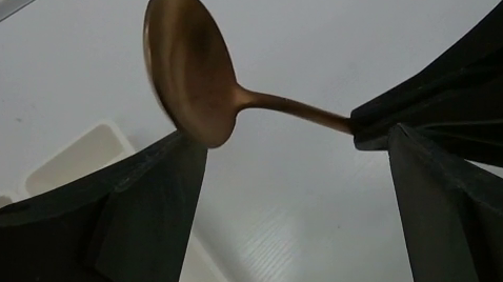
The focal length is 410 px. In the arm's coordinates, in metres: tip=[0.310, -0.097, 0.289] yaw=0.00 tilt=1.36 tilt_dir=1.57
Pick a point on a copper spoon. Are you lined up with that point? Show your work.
Copper spoon: pixel (187, 65)
Going straight down, the gripper lands at: (317, 229)
Offset right in the image ~ -0.028 m
Offset up in the image ~ 0.006 m
Image right, in the arm's axes = (cos(yaw), sin(yaw)) = (cos(0.00), sin(0.00)) = (1.000, 0.000)
Image up, in the arm's axes = (-sin(yaw), cos(yaw)) = (0.000, 1.000)
Move = offset right * image right + offset up * image up = -0.028 * (1.000, 0.000) + 0.006 * (0.000, 1.000) = (-0.028, 0.006) m
New position = tip + move = (0.310, -0.097) + (-0.028, 0.006) = (0.282, -0.091) m
Distance to move = sqrt((-0.028)**2 + 0.006**2) = 0.029 m
Lined up (within 0.02 m)? 0.029 >= 0.02, so no
